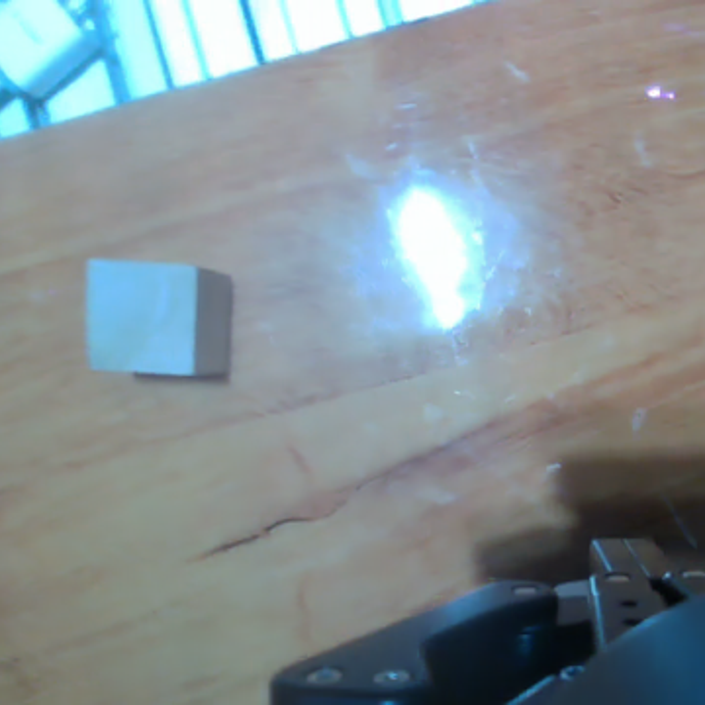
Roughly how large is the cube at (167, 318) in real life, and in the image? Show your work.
True span: about 6.4 cm
Edge pixels: (87, 314), (230, 322)
Apparent span = sqrt((230 - 87)^2 + (322 - 314)^2) = 143 px
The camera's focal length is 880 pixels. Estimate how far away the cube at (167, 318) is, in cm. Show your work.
Depth = focal length * true span / apparent span = 880 * 6.4 / 143 = 39.4 cm
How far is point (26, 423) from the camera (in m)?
0.441
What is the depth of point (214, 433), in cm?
44.0
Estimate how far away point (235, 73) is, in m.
0.437
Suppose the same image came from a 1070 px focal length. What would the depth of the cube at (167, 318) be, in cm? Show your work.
Depth = focal length * true span / apparent span = 1070 * 6.4 / 143 = 47.9 cm
